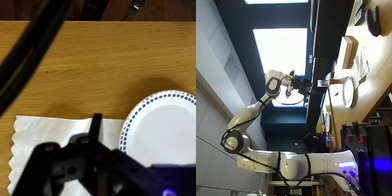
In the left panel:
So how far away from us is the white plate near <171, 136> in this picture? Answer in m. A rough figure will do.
0.49 metres.

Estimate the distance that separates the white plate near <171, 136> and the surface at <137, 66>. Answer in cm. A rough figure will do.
20 centimetres.

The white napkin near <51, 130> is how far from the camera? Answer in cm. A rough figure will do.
44 centimetres.

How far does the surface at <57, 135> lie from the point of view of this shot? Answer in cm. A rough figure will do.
44 centimetres.

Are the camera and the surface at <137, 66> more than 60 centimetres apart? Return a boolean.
False

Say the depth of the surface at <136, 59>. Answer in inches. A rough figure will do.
18 inches.

